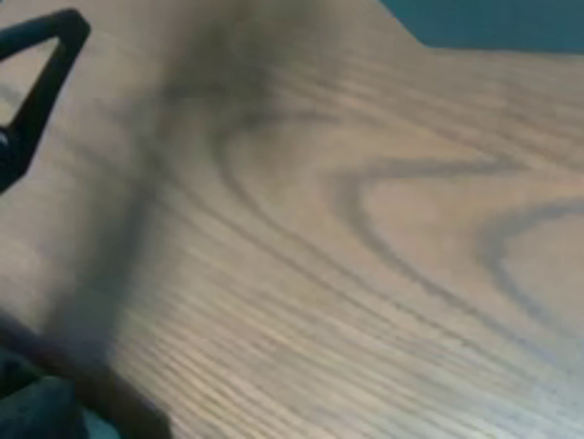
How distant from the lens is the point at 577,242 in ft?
1.202

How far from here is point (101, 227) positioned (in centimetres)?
57.7

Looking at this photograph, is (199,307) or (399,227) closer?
(399,227)

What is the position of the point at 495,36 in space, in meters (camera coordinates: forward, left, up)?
(0.404, -0.104, 0.094)

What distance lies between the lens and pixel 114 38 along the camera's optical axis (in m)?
0.637

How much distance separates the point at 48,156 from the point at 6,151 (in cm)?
24.8

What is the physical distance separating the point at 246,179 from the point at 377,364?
0.151 metres

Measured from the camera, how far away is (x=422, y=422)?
1.287 feet

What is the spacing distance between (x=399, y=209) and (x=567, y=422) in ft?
0.467

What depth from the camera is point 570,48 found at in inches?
15.15

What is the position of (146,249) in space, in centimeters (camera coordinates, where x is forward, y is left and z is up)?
(54.3, 8.7, -1.7)

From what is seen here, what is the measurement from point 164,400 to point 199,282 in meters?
0.068

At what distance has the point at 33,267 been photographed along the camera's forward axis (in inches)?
23.90

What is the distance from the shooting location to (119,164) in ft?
1.921

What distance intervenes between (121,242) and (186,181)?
60mm

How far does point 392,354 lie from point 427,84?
0.149 meters

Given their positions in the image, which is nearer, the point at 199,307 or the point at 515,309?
the point at 515,309

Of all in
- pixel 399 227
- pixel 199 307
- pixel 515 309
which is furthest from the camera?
pixel 199 307

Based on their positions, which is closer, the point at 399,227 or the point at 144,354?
the point at 399,227

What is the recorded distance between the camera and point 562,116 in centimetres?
38.8

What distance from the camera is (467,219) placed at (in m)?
0.407

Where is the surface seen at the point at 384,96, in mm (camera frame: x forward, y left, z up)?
(462, -53, 70)

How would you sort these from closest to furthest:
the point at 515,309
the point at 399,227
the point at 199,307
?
the point at 515,309, the point at 399,227, the point at 199,307
